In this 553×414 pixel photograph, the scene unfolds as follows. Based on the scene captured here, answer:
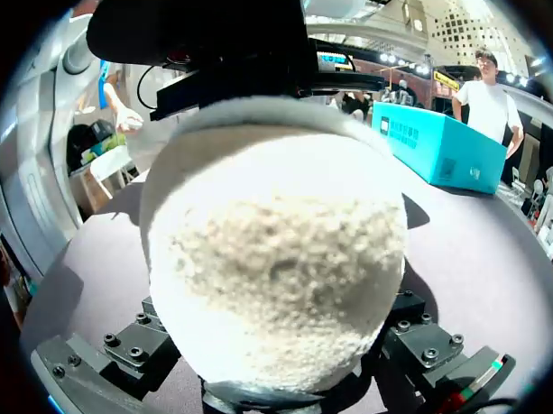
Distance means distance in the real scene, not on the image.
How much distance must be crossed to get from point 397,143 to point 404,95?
15.003 feet

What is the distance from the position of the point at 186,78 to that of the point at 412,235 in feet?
0.790

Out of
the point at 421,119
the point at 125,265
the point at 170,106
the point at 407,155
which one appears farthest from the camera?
the point at 407,155

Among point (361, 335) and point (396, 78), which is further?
point (396, 78)

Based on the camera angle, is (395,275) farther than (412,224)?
No

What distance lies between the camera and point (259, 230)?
4.4cm

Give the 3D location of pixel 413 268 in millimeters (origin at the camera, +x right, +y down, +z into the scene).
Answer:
(123, 54, 132)

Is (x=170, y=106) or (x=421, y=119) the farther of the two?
(x=421, y=119)

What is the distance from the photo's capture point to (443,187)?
0.886 feet

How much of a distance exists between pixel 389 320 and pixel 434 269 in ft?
0.402

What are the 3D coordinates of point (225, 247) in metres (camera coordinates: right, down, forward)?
(-0.012, 0.010, 0.044)

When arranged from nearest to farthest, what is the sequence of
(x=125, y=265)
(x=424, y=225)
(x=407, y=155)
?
1. (x=125, y=265)
2. (x=424, y=225)
3. (x=407, y=155)

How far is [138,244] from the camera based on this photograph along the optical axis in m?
0.172

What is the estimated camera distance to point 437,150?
24.4 cm

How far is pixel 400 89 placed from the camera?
3195 mm

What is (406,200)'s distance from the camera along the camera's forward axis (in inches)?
9.08

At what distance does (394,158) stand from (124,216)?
58.1 centimetres

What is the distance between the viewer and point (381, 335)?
0.056 m

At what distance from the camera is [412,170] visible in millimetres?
336

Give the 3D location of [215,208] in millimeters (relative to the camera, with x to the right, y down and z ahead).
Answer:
(-15, 0, 46)

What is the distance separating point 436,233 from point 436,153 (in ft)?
0.611

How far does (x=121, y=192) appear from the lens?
0.998 ft

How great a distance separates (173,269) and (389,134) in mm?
562
